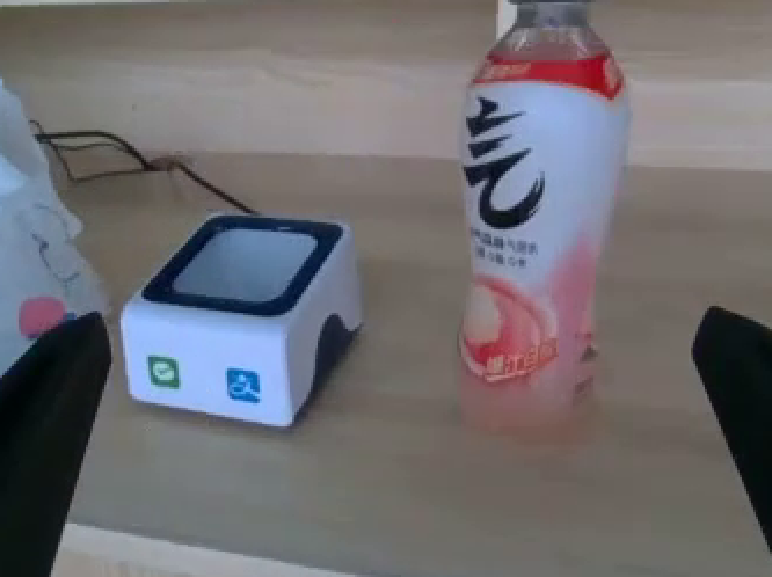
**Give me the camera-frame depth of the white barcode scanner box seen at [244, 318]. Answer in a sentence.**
In this image, the depth of the white barcode scanner box seen at [244, 318] is roughly 36.1 centimetres.

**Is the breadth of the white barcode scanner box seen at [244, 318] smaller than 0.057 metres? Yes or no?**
no

